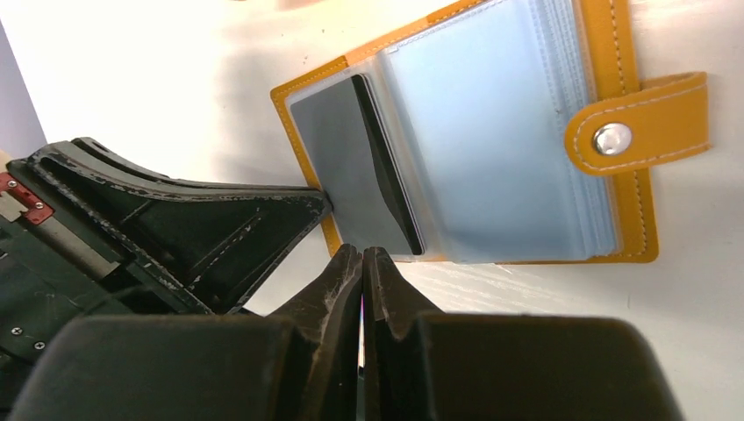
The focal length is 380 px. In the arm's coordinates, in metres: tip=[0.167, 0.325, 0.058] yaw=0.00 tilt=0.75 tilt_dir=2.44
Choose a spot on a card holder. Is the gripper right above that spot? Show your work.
Card holder: at (442, 124)
Where the gripper would land: (416, 216)
Error right in the picture: about 0.008 m
Error up in the picture: about 0.045 m
Picture right, in the arm's axes = (cos(yaw), sin(yaw)) = (cos(0.00), sin(0.00)) = (1.000, 0.000)
Picture up, in the arm's axes = (-sin(yaw), cos(yaw)) = (0.000, 1.000)
Move = error right * picture right + error up * picture up = 0.008 * (1.000, 0.000) + 0.045 * (0.000, 1.000) = (0.008, 0.045) m
New position = tip + move = (0.167, 0.325) + (0.008, 0.045) = (0.175, 0.370) m
Length of the move = sqrt(0.008^2 + 0.045^2) = 0.046 m
Lined up (within 0.02 m)? 0.046 >= 0.02, so no
